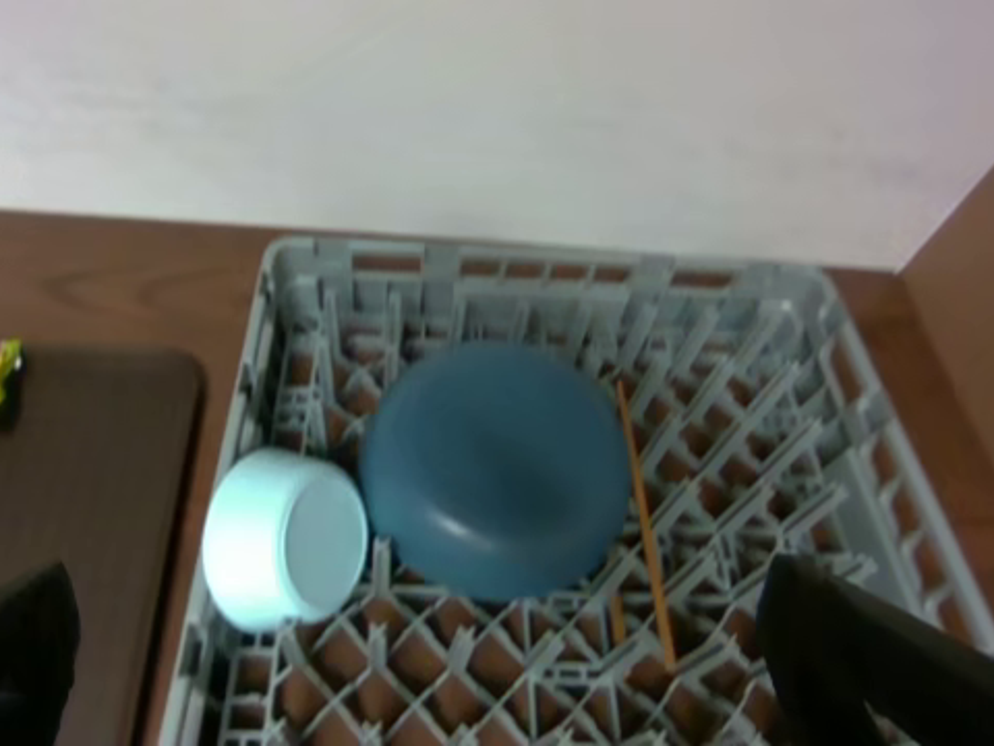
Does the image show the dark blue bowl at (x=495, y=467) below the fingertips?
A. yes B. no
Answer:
B
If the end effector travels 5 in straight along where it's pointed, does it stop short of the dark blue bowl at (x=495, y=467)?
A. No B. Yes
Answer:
B
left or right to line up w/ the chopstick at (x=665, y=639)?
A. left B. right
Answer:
B
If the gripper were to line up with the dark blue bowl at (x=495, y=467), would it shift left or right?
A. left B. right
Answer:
B
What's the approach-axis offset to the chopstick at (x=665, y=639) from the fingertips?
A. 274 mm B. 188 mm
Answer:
A
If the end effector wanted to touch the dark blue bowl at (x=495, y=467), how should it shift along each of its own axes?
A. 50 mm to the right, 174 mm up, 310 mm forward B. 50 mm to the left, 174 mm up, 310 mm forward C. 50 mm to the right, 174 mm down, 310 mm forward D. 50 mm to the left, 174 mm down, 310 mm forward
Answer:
C
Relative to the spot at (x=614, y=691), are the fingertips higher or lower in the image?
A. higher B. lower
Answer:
A
